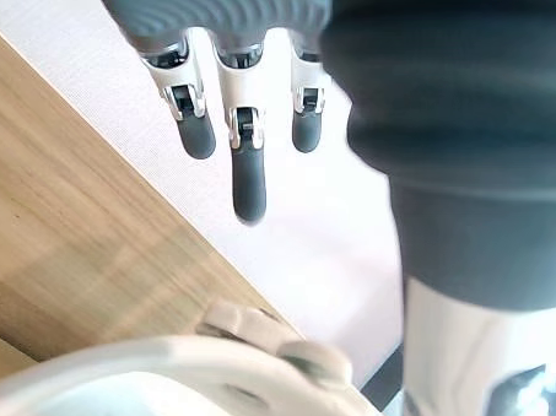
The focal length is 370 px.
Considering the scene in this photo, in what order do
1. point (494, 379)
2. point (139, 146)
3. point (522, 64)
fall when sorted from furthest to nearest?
1. point (139, 146)
2. point (494, 379)
3. point (522, 64)

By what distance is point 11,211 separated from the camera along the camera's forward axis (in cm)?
8.3

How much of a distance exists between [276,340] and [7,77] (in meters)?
0.094

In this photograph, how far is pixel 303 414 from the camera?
0.111 metres

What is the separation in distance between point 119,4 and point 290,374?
0.321 ft

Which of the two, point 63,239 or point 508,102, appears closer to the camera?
point 508,102

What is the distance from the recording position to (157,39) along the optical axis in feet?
0.255

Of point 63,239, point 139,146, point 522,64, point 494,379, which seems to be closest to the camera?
point 522,64

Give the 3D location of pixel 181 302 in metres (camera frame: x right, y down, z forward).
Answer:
(-0.029, 0.028, 0.108)

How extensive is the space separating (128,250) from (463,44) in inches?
3.45

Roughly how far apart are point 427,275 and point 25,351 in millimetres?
95

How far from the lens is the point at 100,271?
0.310 ft

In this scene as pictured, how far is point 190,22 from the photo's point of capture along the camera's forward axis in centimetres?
7.3

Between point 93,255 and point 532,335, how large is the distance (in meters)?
0.096

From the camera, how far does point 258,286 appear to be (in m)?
0.178

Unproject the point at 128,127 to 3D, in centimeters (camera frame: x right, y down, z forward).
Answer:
(-5.6, -3.0, 13.6)

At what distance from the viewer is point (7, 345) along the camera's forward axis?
0.279ft

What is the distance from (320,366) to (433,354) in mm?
43

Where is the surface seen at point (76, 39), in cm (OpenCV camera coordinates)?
(-6.9, -5.7, 12.3)

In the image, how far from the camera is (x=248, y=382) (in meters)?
0.105

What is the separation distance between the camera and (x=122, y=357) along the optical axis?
0.092 meters

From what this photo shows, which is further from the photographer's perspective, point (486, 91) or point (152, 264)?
point (152, 264)

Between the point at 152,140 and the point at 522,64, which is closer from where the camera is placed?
the point at 522,64
